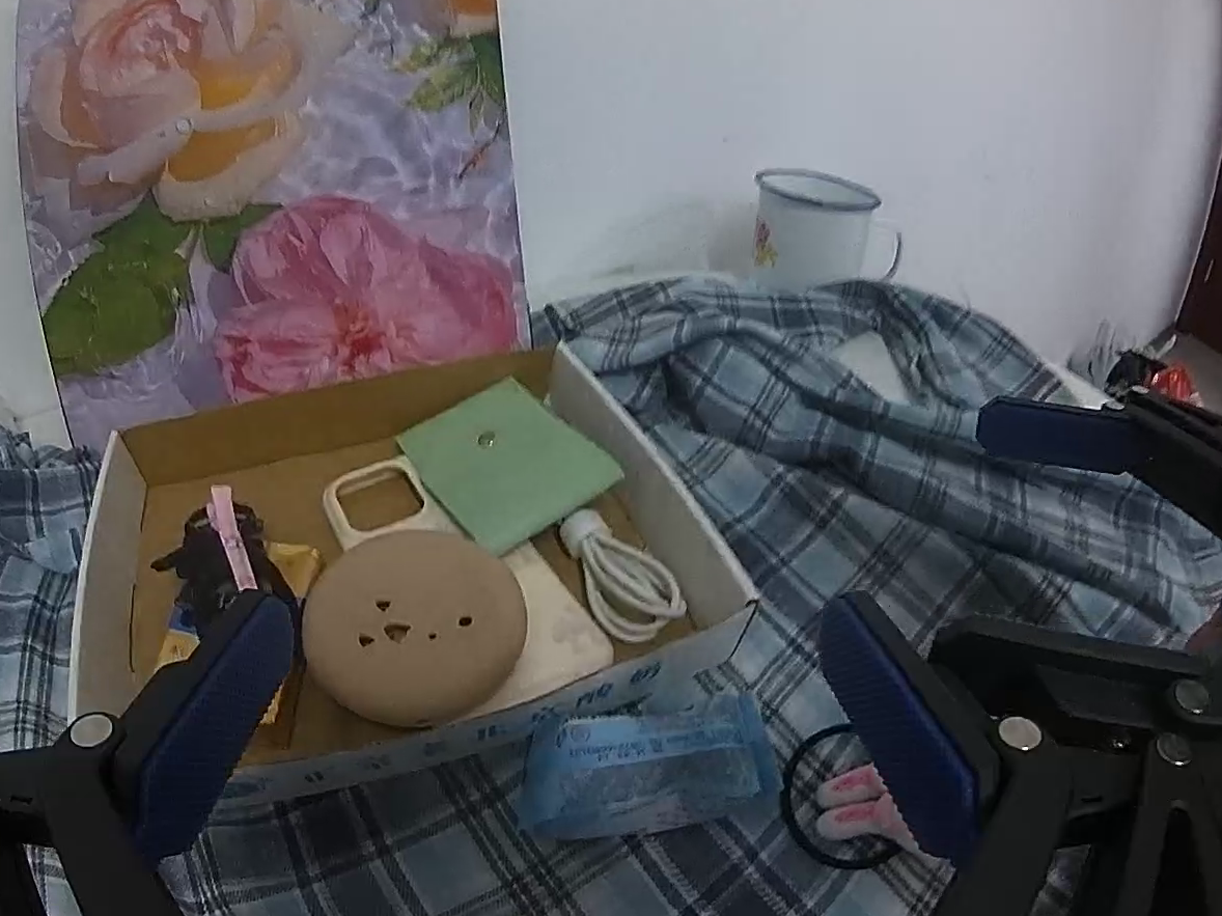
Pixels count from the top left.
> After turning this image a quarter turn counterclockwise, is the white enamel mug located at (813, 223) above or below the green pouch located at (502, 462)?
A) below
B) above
B)
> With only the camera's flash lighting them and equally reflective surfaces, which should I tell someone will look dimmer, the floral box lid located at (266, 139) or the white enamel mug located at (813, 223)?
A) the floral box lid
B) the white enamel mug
B)
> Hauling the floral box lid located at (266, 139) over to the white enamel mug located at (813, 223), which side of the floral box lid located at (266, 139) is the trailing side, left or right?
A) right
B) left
B)
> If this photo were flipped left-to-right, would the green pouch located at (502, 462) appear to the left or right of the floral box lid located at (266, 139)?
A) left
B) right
A)
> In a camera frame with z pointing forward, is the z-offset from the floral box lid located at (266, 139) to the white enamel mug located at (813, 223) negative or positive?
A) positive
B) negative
A)
